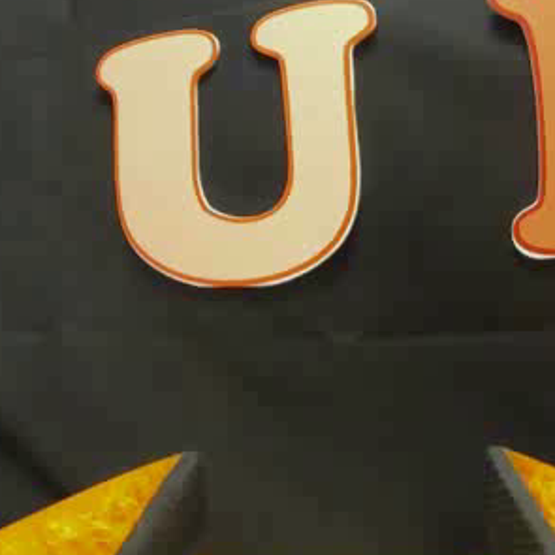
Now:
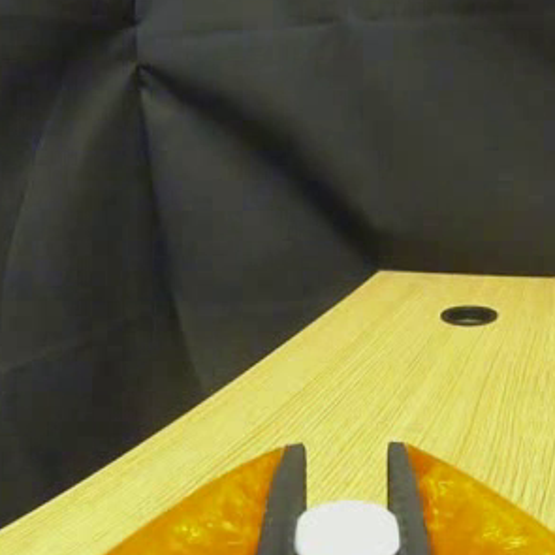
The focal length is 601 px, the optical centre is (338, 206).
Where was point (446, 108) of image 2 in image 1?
[145, 424]
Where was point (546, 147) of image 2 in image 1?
[243, 466]
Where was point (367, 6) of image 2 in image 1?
[72, 317]
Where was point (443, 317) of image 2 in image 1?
out of view
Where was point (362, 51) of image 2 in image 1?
[68, 362]
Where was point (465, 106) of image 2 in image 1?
[162, 424]
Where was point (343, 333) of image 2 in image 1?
out of view
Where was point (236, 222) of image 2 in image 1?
out of view
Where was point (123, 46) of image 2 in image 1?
out of view
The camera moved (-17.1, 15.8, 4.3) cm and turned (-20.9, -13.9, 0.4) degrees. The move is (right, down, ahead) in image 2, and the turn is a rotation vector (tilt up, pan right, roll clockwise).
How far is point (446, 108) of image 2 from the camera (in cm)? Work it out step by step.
Same point in image 1: (145, 424)
Lens distortion: too large to triangulate
Depth ≈ 64.7 cm
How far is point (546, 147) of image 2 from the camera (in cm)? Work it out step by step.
Same point in image 1: (243, 466)
Lens distortion: too large to triangulate
Depth ≈ 62.1 cm
